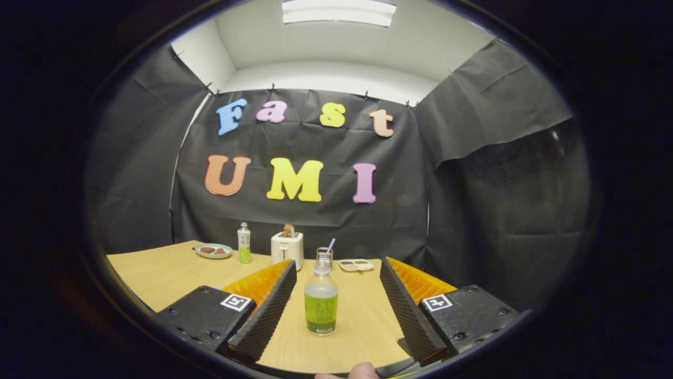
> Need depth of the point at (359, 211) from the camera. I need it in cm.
~100.4 cm.
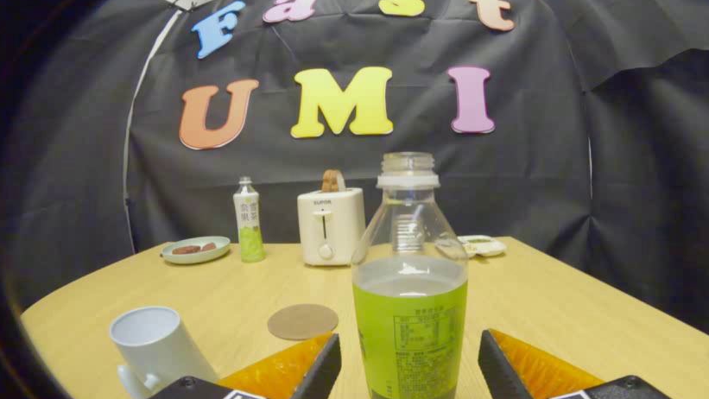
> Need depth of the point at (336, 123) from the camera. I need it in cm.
~86.1 cm.
